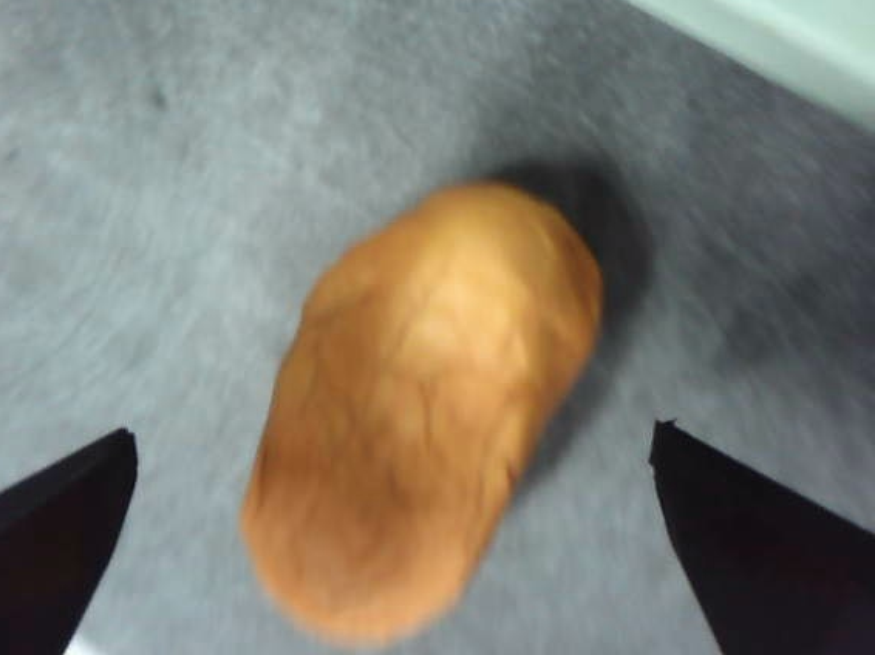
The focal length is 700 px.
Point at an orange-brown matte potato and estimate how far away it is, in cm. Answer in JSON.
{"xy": [447, 334], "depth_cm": 11.1}
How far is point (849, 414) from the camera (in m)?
0.14
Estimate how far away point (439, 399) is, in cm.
11.2
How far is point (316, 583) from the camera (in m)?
0.12
